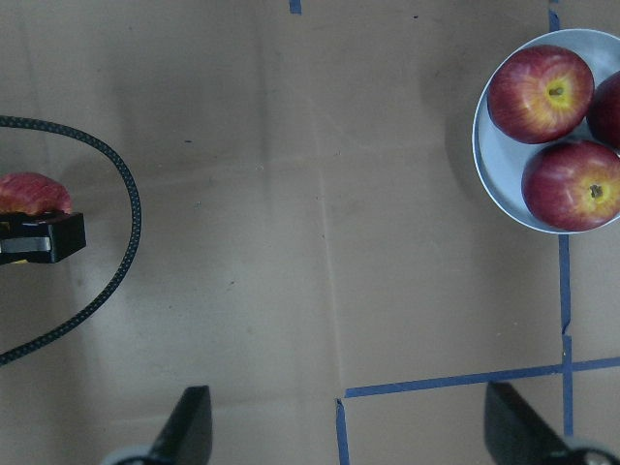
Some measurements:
Q: Say whether the arm needs to shift left or right to align with the apple near (541,91).
A: right
Q: Figure out whether the plate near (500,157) lies left or right of the hand.
A: right
Q: If we only count the gripper's forward direction, how far is the plate from the fingertips? Roughly is fine. Don't use digits.
A: twenty-seven centimetres
Q: What vertical jog, in the gripper's own frame, puts the fingertips in line with the apple near (541,91)? Roughly is fine. Don't use digits.
A: up: fifteen centimetres
Q: How far above or below the gripper's pointing line is the plate in the wrist camera image? Roughly is fine. Don't use digits.
A: up: ten centimetres
